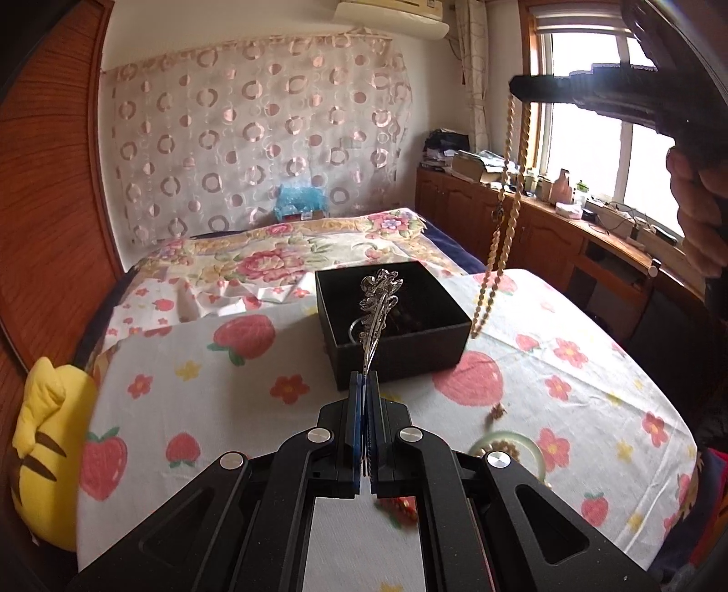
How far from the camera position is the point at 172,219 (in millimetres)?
1621

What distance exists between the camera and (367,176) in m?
1.986

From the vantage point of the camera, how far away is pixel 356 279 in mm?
322

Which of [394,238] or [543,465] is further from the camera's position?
[394,238]

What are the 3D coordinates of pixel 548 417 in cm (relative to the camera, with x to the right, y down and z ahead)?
(18.0, 10.5, 21.4)

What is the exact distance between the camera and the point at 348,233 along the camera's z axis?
51.53 inches

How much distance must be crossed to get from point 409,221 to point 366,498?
137.4 centimetres

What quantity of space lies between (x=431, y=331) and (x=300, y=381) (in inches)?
5.07

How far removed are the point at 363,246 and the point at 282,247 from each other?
1.180 feet

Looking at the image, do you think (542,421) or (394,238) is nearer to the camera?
(542,421)

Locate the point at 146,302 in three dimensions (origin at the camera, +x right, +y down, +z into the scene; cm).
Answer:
(-71.2, -2.3, 71.7)

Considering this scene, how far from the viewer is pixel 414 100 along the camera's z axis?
68.44 inches

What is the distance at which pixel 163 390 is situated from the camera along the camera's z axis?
0.739 ft

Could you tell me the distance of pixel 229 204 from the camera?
5.745ft

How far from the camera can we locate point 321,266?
103.7cm

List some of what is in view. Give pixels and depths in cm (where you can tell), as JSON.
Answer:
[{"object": "silver filigree hairpin", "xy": [380, 301], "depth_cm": 13.7}, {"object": "long cream bead necklace", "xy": [498, 219]}, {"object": "yellow plush toy", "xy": [46, 437]}, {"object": "pale green bangle", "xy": [510, 449]}]

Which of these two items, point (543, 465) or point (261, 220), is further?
point (261, 220)

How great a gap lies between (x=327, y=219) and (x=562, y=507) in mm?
1449
